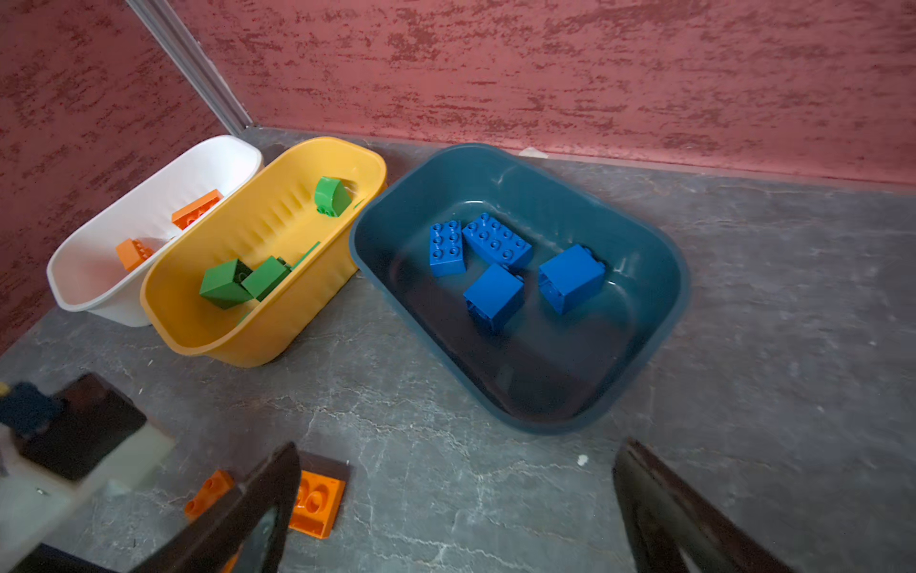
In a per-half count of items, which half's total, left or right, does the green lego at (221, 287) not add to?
right

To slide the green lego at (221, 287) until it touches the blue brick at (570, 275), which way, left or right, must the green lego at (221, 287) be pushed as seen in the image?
right

